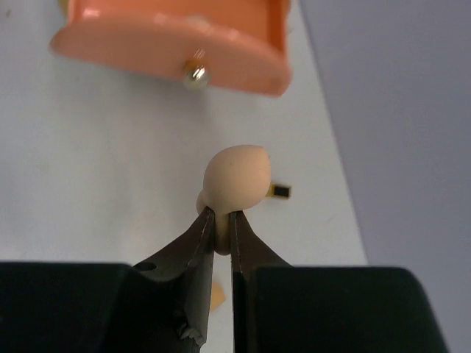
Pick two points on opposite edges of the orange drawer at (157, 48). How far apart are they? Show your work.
Actual size ≈ 20.7 cm
Opposite edges: (51, 48), (285, 48)
Size in pixels = 285 − 51 = 234 px
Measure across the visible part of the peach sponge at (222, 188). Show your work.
Actual size ≈ 2.8 cm
Opposite edges: (204, 176), (250, 207)
Size in pixels = √((250 − 204)² + (207 − 176)²) = 55 px
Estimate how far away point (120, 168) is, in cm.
40.0
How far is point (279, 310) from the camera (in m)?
0.031
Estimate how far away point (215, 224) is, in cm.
13.5
